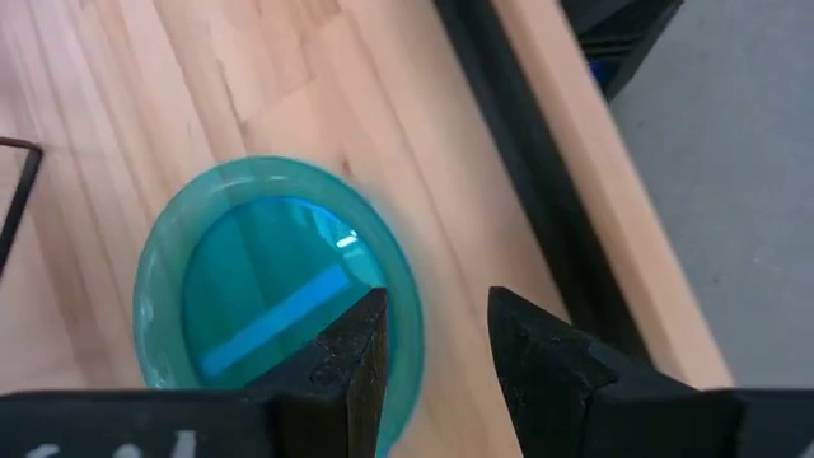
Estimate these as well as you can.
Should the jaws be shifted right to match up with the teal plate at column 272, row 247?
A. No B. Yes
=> A.
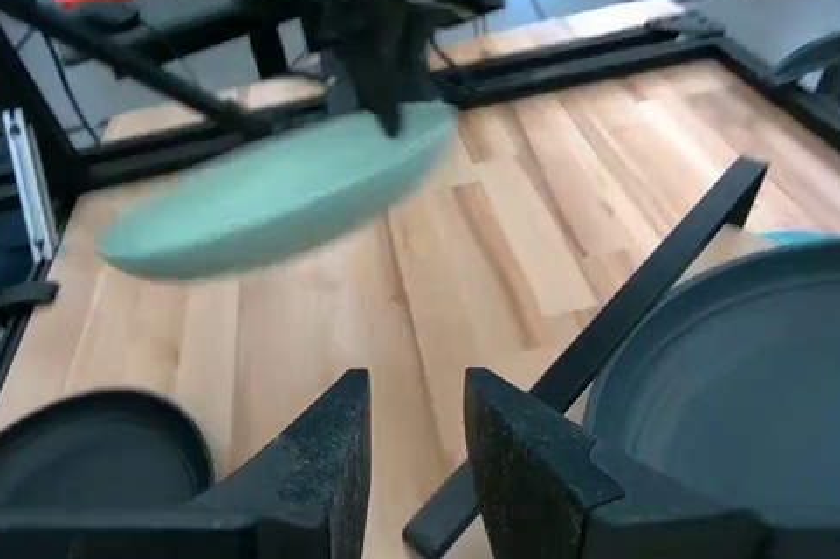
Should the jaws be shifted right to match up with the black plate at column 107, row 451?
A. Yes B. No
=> B.
